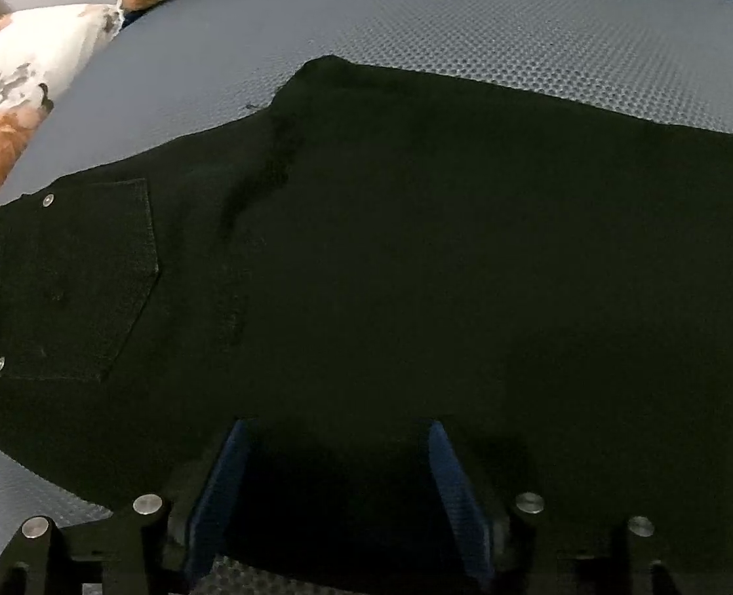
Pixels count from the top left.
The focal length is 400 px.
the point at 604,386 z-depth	4.7 inches
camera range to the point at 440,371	5.3 inches
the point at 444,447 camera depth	4.1 inches
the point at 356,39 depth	9.3 inches
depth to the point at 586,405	4.7 inches
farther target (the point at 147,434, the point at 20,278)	The point at 20,278
